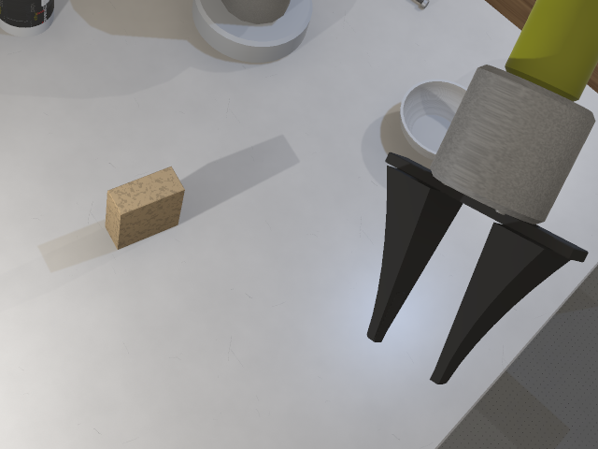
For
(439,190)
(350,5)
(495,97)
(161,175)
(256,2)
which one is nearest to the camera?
(495,97)

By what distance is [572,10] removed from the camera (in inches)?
18.50

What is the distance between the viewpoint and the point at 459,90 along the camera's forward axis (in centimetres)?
106.0

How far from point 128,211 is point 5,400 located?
191 mm

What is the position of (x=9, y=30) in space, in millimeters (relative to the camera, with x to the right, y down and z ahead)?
(-295, -198, 1014)

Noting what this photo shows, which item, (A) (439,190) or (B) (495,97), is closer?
(B) (495,97)

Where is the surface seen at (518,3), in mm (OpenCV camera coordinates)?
(310, -313, 1408)

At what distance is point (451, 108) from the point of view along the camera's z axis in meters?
1.072

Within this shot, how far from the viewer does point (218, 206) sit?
3.194 ft

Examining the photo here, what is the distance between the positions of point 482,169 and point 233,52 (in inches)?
24.20

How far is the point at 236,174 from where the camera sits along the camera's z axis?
3.264 ft

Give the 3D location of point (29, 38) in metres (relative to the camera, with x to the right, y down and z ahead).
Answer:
(-0.276, -0.190, 1.021)

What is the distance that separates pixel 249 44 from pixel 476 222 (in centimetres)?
29.8

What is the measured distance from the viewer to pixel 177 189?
892 mm

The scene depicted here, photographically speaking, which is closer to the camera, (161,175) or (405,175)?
(405,175)

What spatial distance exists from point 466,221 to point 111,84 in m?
0.389

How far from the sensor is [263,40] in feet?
3.400

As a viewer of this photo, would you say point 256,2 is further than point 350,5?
No

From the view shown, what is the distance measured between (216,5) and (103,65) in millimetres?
134

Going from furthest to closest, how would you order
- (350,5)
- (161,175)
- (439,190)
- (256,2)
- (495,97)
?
(350,5)
(256,2)
(161,175)
(439,190)
(495,97)

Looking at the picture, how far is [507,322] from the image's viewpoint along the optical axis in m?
0.977

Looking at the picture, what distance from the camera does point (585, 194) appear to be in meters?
1.070

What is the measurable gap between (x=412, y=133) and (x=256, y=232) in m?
0.212
